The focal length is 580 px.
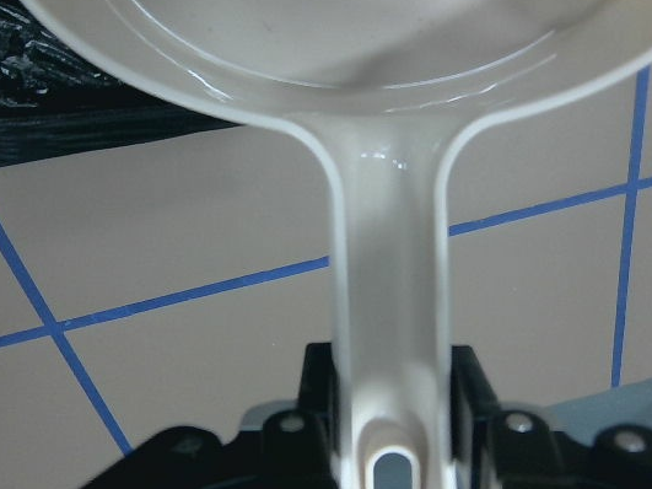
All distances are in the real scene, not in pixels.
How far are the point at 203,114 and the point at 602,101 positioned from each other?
0.956ft

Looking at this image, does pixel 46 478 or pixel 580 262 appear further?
pixel 46 478

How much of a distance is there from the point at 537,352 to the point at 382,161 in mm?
445

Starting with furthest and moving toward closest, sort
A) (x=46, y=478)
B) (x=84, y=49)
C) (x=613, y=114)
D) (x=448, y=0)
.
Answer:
(x=46, y=478)
(x=613, y=114)
(x=448, y=0)
(x=84, y=49)

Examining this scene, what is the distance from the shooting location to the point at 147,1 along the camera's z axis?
0.592 feet

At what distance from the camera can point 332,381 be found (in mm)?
139

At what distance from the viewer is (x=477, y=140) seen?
1.371 feet

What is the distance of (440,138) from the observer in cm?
14.4

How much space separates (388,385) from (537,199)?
348 millimetres

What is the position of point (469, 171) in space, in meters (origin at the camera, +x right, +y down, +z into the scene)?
(0.109, -0.055, 0.429)

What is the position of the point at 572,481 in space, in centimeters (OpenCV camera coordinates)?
(3.7, 3.6, 8.5)

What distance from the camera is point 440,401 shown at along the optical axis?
0.141m

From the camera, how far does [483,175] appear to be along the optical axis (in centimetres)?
43.2

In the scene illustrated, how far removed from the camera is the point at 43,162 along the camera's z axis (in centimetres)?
38.1

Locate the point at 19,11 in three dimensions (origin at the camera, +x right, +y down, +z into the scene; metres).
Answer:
(-0.149, -0.113, 0.283)

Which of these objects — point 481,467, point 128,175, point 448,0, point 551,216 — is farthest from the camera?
point 551,216

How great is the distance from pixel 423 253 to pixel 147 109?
0.217m

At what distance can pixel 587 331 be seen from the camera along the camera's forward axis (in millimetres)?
530

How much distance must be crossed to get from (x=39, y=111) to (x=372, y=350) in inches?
9.61

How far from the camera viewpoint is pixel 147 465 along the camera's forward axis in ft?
0.326

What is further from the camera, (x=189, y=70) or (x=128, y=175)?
(x=128, y=175)

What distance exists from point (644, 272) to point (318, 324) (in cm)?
29.6

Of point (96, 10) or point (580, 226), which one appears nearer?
point (96, 10)
